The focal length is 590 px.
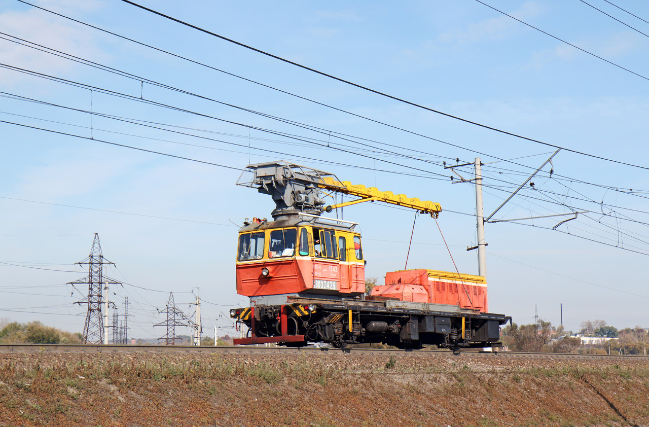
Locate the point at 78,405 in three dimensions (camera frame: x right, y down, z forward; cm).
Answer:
(-525, 411, 1260)

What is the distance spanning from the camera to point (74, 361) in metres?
14.7

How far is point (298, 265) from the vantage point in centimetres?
1839

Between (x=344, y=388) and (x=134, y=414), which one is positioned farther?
(x=344, y=388)

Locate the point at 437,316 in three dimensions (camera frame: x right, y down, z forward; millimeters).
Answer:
(4391, 3998, 22859)

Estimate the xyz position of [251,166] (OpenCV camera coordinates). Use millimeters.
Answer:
(-2482, -1600, 20125)

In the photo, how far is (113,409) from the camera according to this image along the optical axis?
1284cm

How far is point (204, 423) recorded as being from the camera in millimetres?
13523

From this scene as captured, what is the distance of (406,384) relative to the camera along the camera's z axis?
65.1ft

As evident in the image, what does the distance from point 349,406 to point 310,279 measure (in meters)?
3.98

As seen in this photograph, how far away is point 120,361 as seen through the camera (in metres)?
15.2

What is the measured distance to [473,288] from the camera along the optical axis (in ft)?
86.0

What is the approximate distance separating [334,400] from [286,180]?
725cm

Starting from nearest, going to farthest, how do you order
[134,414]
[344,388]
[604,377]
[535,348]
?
[134,414] → [344,388] → [604,377] → [535,348]

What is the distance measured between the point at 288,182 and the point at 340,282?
12.4 feet

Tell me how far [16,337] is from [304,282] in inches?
1903

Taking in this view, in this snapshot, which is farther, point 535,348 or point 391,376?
point 535,348

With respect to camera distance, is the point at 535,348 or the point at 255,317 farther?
the point at 535,348

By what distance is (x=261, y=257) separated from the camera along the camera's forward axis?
63.5 ft

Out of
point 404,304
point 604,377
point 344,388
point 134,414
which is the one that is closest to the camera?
point 134,414

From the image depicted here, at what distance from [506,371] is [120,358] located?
16.0 m

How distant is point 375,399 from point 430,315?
17.7ft

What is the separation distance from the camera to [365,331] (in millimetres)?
20297
